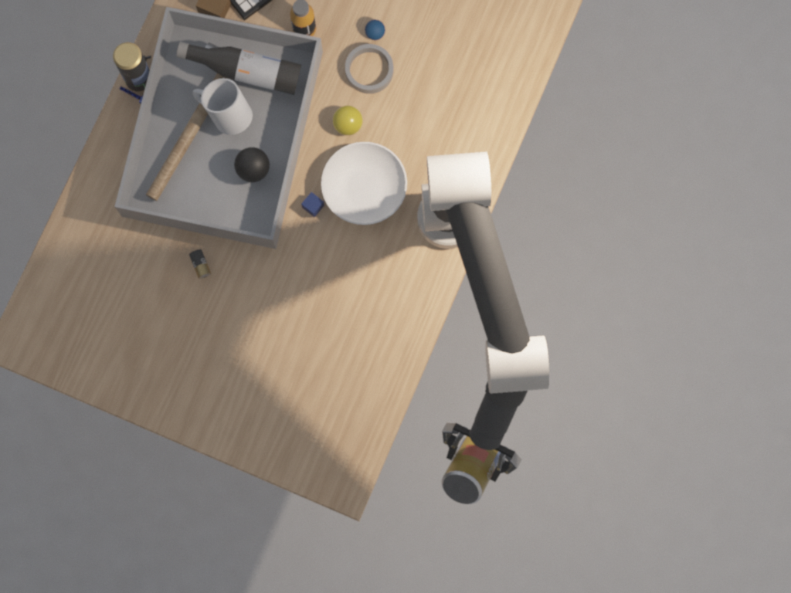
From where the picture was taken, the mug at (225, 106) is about two hundred ninety-seven centimetres away.
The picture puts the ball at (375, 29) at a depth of two hundred ninety-eight centimetres.
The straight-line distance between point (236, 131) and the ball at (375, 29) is thirty-three centimetres.
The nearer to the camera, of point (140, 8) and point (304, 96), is point (304, 96).
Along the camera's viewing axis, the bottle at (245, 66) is two hundred ninety-one centimetres out.
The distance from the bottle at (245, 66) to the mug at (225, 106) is ten centimetres.
